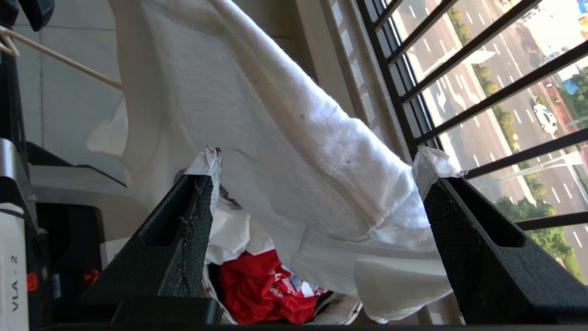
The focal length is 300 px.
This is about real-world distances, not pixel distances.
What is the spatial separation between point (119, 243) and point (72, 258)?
72 mm

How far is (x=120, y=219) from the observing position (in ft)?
1.781

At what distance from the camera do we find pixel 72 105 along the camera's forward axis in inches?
34.38

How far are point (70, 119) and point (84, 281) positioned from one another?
577mm

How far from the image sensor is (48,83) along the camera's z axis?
34.40 inches

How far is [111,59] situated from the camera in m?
0.956

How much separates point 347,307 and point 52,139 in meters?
0.893

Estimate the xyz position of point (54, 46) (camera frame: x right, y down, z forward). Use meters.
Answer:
(-0.756, -0.371, 0.916)

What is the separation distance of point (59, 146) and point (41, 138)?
0.172 ft

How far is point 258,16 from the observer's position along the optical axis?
3.790 ft

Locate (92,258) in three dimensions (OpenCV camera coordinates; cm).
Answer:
(-35.3, 16.1, 50.8)

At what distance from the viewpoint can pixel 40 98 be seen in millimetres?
854

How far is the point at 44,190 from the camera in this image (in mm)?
517

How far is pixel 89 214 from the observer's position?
52.6cm

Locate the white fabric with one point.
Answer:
(299,152)
